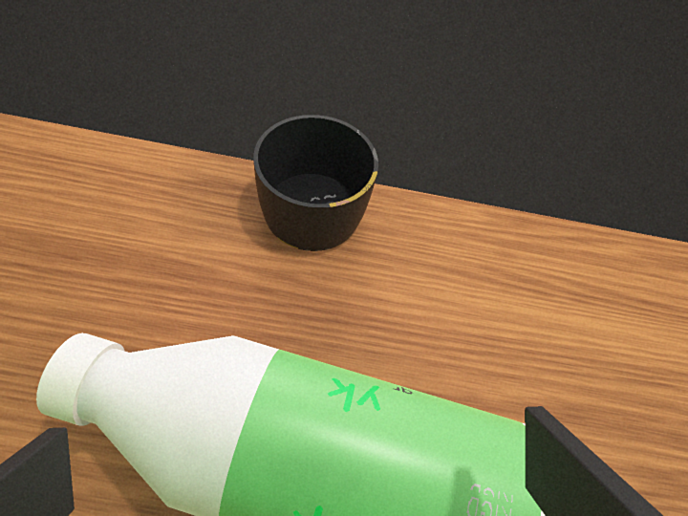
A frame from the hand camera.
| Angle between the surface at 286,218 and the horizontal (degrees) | 88° |
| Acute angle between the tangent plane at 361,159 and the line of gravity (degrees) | 2° |
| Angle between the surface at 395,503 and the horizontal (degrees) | 22° |
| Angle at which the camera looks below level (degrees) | 58° |
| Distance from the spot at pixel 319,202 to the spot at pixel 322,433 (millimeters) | 145 mm |
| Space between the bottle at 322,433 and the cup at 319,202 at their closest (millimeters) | 64 mm |
